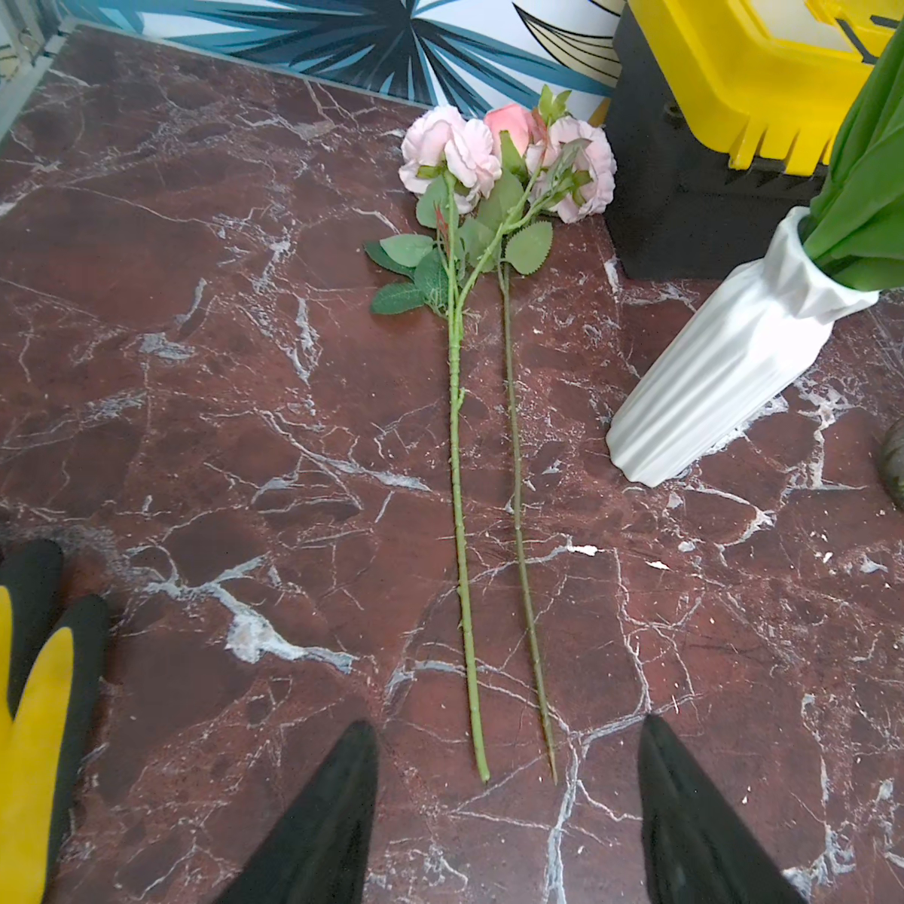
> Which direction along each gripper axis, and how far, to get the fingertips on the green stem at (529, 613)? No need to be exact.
The gripper should go 1 inch to the right, 5 inches down and 7 inches forward.
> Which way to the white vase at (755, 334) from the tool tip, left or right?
Right, I think.
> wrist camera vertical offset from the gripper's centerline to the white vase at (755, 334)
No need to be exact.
About 1 inch up.
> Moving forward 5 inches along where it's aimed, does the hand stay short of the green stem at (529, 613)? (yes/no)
Yes
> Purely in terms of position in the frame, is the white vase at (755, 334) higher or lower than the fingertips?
In the frame, the white vase at (755, 334) appears higher than the fingertips.
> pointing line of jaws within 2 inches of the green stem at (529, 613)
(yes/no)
No
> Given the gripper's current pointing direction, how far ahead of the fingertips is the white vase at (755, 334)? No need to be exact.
I'd say 7 inches.
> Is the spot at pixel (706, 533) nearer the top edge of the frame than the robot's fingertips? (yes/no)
Yes.
